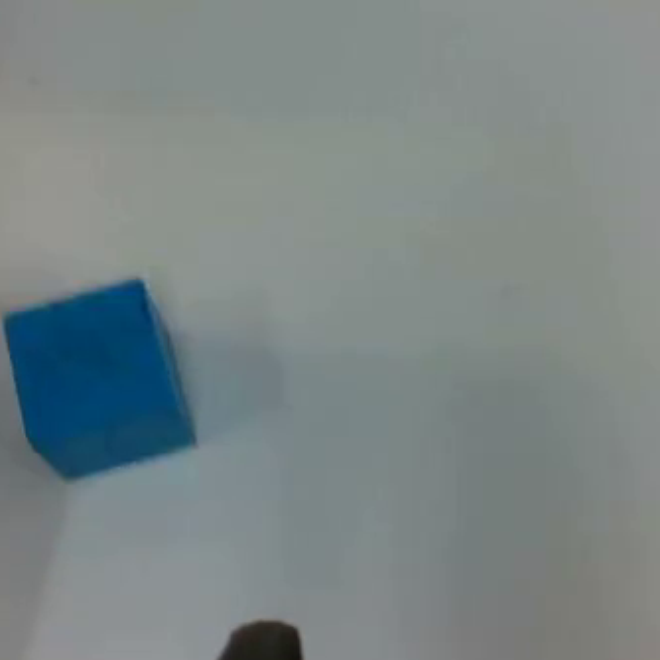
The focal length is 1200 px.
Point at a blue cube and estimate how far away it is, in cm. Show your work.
Position in the image: (91, 353)
Edges: (73, 298), (119, 465)
Span in pixels = sqrt((119 - 73)^2 + (465 - 298)^2) = 173 px
Physical span ≈ 6.1 cm
Distance from the camera = focal length * physical span / span in pixels = 1200 * 6.1 / 173 = 42.3 cm
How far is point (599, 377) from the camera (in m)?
0.434
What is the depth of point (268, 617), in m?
0.408
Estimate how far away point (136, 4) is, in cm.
49.9
